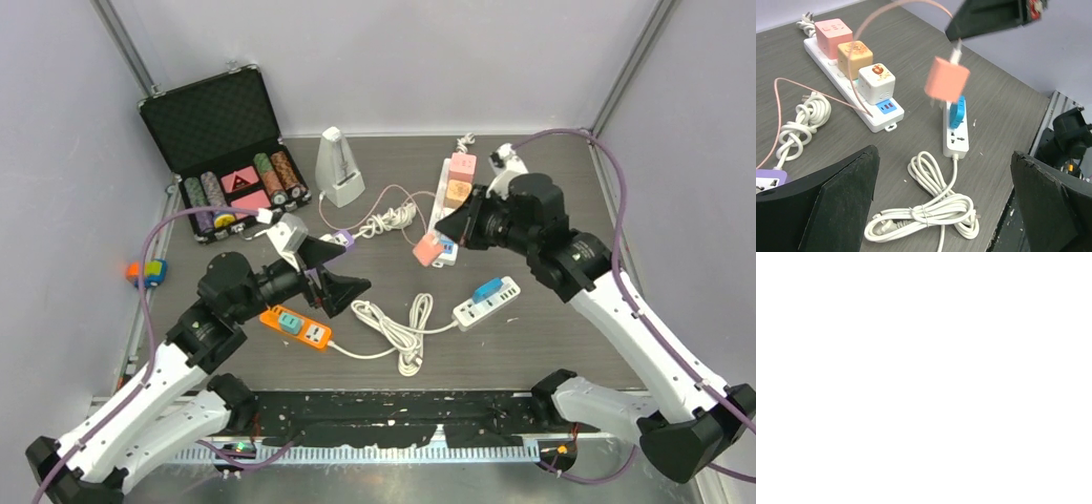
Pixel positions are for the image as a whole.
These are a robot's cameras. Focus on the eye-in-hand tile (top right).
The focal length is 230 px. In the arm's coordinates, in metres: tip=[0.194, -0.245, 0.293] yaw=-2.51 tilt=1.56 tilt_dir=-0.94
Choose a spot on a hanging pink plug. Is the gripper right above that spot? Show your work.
Hanging pink plug: pixel (946, 78)
Spot straight below the gripper: (898, 247)
Gap right in the picture ≈ 0.010 m
Gap up in the picture ≈ 0.126 m
Picture right, in the arm's axes = (cos(yaw), sin(yaw)) = (cos(-2.51), sin(-2.51)) = (-0.807, -0.590)
Picture up, in the arm's axes = (-sin(yaw), cos(yaw)) = (0.590, -0.807)
Move = gap right × picture right + gap up × picture up = 0.010 × (-0.807, -0.590) + 0.126 × (0.590, -0.807) = (0.066, -0.108) m
Goal = tip + move = (0.194, -0.245) + (0.066, -0.108) = (0.260, -0.353) m
Length of the move = √(0.066² + (-0.108)²) = 0.127 m
Lined up (within 0.02 m)? 0.127 ≥ 0.02, so no
